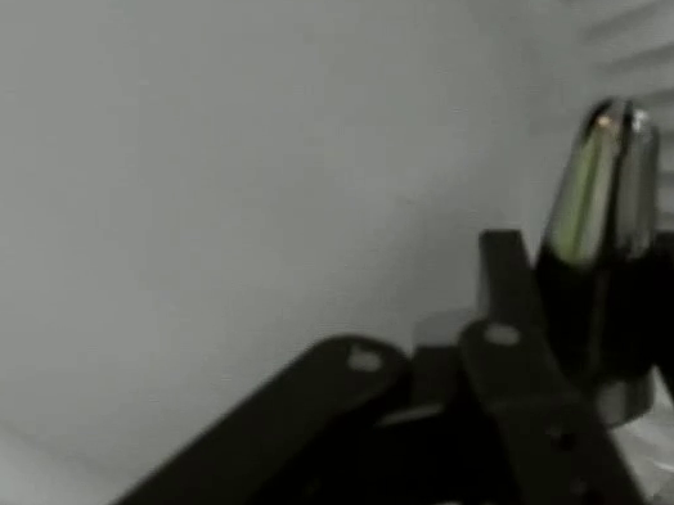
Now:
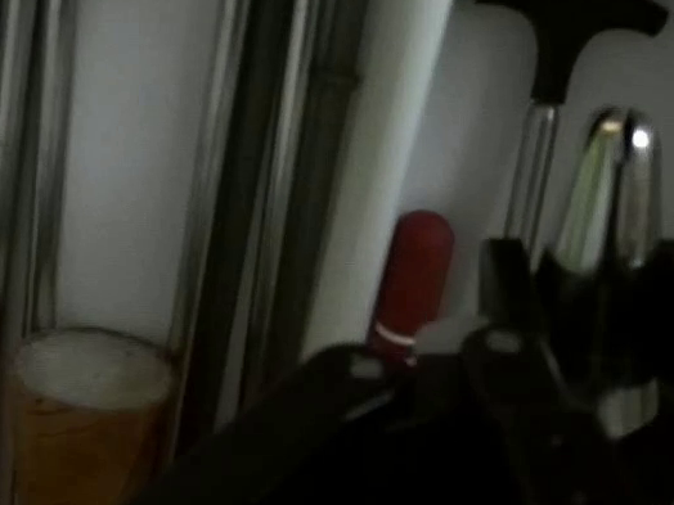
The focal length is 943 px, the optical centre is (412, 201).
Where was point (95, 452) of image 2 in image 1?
out of view
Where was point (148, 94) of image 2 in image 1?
out of view
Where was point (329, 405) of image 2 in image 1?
on the gripper
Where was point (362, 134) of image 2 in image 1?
out of view
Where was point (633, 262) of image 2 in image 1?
on the gripper
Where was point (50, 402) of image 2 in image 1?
out of view
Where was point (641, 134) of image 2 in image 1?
moved
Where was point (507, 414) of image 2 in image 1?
on the gripper
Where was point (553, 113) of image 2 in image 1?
out of view
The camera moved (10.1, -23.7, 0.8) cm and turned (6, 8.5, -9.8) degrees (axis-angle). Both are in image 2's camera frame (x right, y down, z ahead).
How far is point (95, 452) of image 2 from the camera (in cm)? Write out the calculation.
In image 1: out of view, so can't triangulate
Estimated depth ~ 21.9 cm
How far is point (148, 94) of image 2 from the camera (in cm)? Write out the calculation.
In image 1: out of view, so can't triangulate
Estimated depth ~ 22.4 cm
